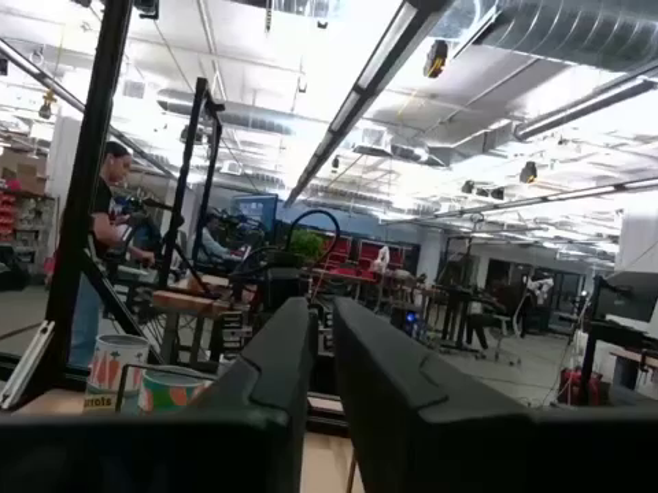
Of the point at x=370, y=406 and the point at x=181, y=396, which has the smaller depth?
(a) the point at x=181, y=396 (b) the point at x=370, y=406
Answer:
b
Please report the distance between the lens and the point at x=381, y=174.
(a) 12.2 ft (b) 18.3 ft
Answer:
b
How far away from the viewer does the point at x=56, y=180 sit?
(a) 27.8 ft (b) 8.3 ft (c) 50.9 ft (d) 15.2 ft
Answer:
d
